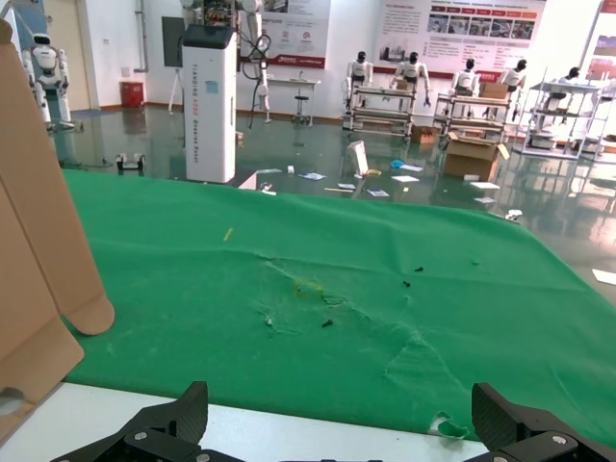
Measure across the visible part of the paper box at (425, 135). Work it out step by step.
Actual size ≈ 43.3 cm
Endpoints: (411, 134), (438, 136)
Size in pixels = √((438 - 411)² + (136 - 134)²) = 27 px
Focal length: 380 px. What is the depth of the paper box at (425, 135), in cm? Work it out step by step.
Distance = focal length · actual size / size in pixels = 380 · 43.3 / 27 = 609.4 cm
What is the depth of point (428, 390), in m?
0.333
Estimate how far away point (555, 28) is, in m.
5.048
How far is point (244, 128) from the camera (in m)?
5.886
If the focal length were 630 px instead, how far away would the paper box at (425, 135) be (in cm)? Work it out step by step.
Distance = focal length · actual size / size in pixels = 630 · 43.3 / 27 = 1010.3 cm
